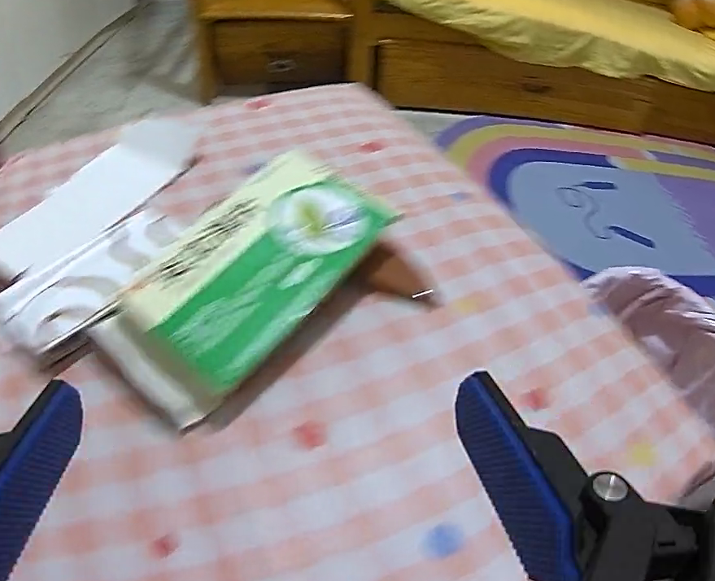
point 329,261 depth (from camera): 24.8 centimeters
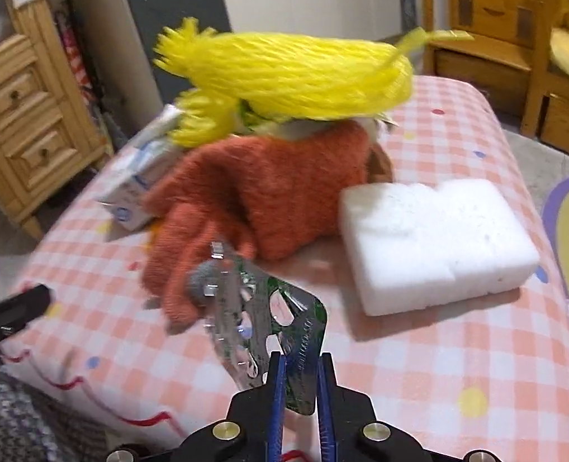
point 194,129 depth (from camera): 18.7 centimeters
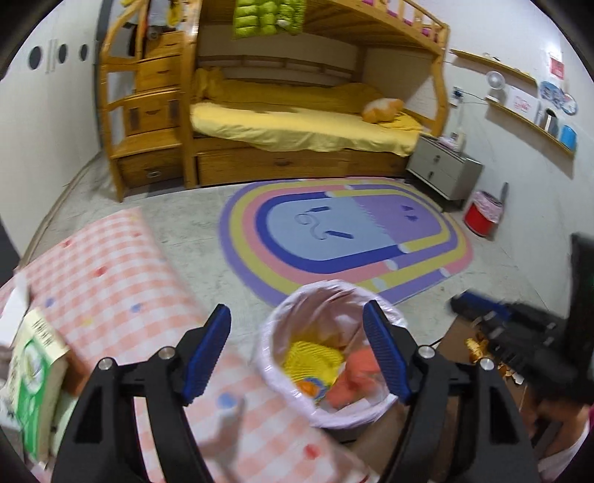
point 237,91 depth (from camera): 161.8 centimeters
